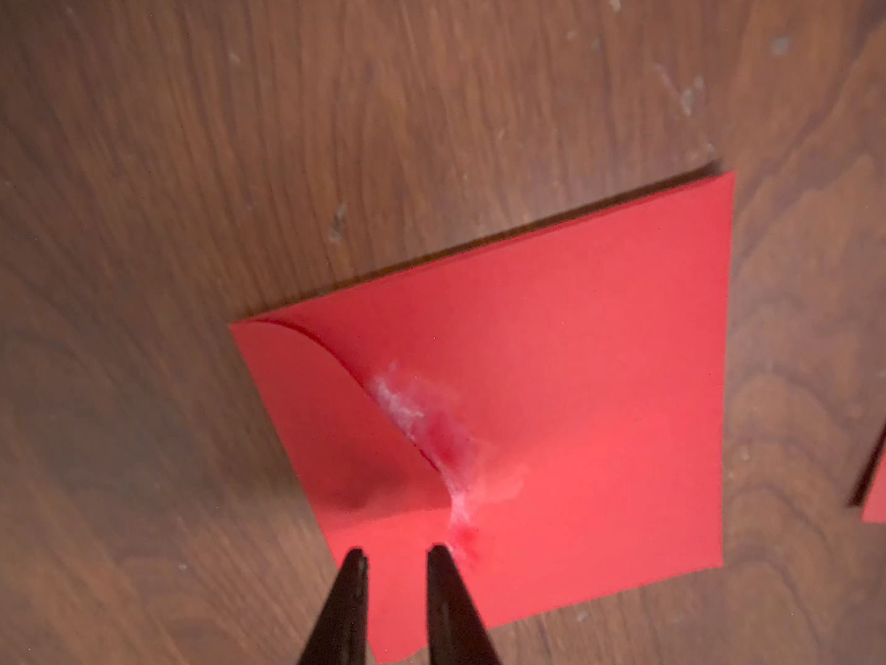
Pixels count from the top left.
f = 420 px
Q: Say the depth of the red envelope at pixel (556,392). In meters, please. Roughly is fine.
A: About 0.10 m
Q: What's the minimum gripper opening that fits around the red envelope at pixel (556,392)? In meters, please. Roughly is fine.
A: About 0.11 m
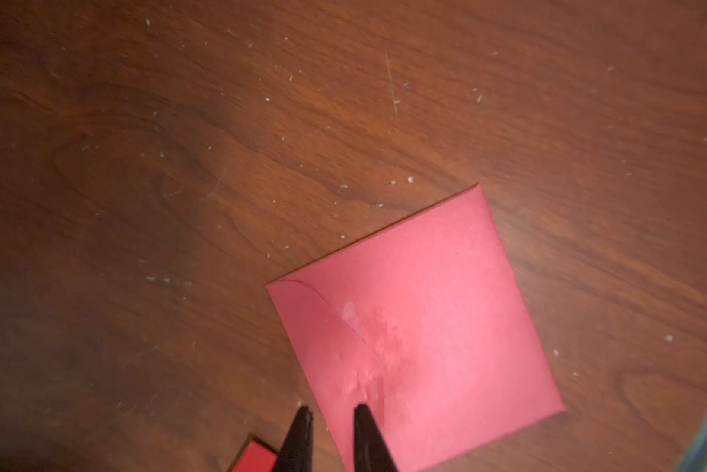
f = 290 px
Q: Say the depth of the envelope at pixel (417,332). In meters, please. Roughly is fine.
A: About 0.14 m
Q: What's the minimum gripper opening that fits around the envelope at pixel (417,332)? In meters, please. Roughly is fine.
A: About 0.11 m
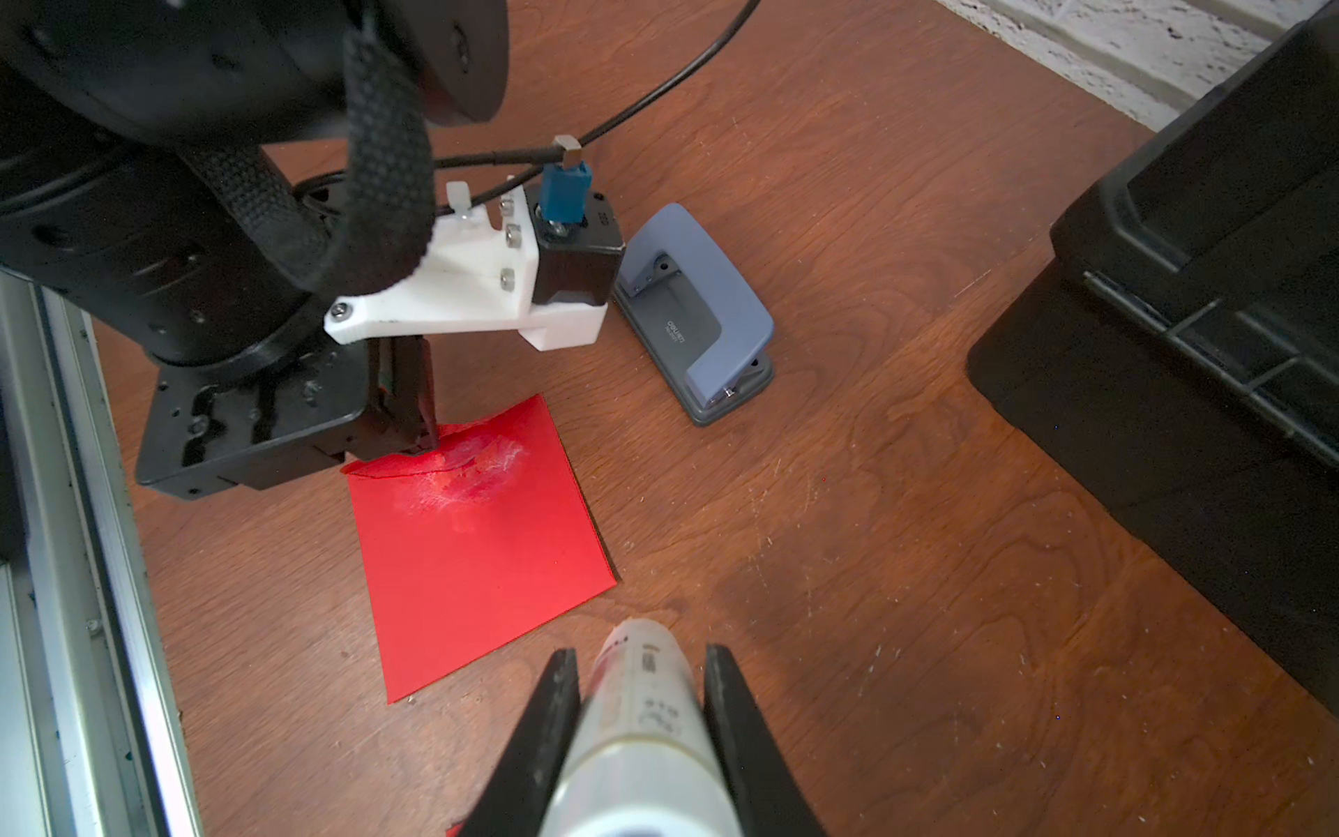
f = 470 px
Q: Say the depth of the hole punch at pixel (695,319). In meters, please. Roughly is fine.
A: About 0.28 m
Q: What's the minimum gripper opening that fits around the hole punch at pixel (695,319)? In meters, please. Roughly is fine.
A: About 0.07 m
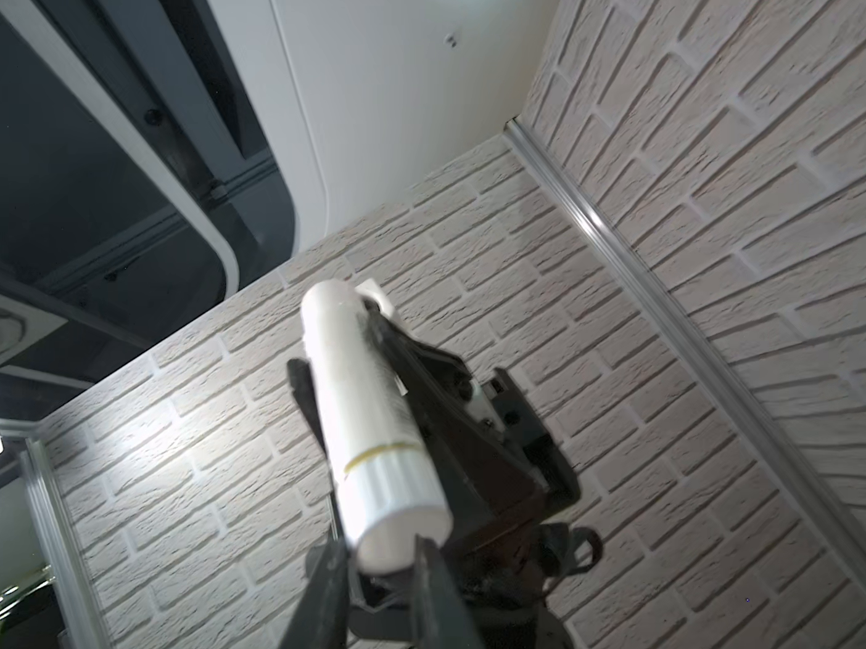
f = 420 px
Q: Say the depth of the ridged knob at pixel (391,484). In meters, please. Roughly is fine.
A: About 0.09 m
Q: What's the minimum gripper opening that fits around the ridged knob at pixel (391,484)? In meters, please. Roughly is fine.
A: About 0.02 m
